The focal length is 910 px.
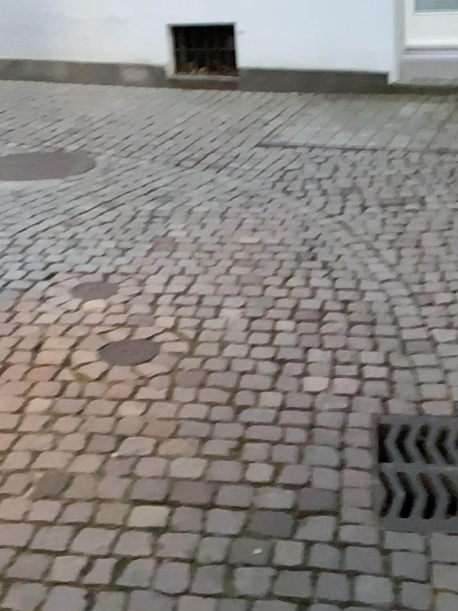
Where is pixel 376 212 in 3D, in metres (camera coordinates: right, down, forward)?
(0.70, -0.44, 4.30)

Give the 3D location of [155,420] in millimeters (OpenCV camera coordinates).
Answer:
(-214, 336, 2767)

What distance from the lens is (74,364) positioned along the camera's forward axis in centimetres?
311

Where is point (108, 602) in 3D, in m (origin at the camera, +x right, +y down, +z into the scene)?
(-0.26, 0.63, 2.06)

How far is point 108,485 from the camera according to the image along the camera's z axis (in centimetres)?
246

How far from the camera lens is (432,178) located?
457 cm

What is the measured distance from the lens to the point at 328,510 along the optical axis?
233cm

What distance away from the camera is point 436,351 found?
3120 millimetres

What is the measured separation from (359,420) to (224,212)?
6.30 feet

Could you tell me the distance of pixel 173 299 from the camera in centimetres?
357

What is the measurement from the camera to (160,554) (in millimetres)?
2197

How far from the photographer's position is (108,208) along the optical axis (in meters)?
4.60

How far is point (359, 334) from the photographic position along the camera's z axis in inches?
128
